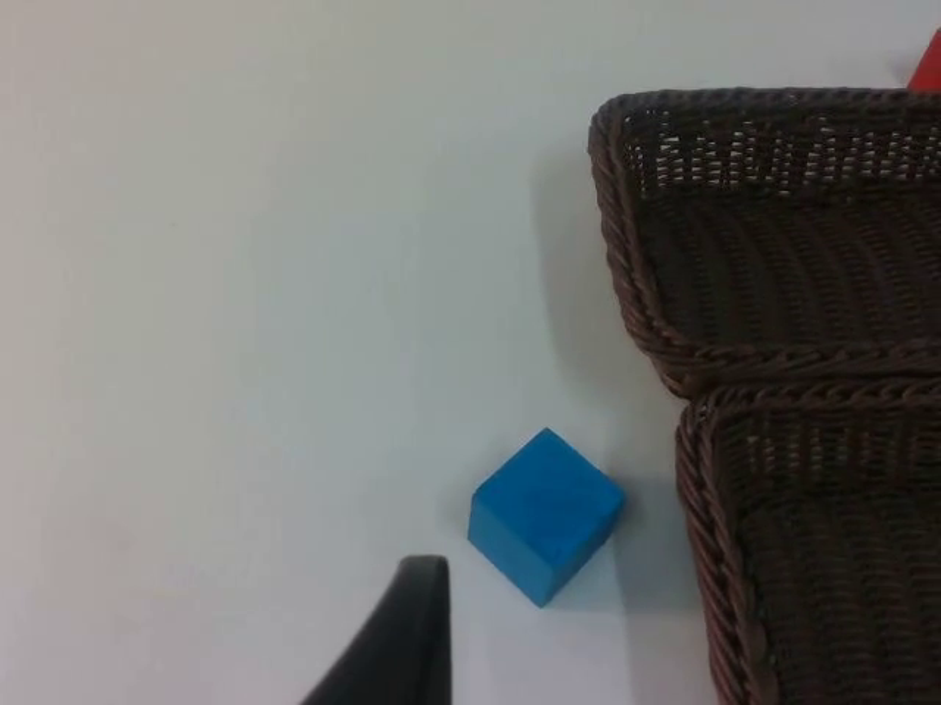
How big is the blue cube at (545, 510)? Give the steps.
Real size ≈ 6.6 cm
Endpoints: (494, 565), (591, 462)
Size in the image = √((591 − 494)² + (565 − 462)²) = 141 px
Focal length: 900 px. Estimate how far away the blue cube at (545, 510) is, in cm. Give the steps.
Depth = focal length × real size ÷ size in the image = 900 × 6.6 ÷ 141 = 42.1 cm
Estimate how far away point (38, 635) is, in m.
0.394
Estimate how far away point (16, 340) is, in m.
0.481
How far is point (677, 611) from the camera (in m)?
0.413
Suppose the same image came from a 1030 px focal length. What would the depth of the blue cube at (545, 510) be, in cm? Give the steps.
Depth = focal length × real size ÷ size in the image = 1030 × 6.6 ÷ 141 = 48.2 cm
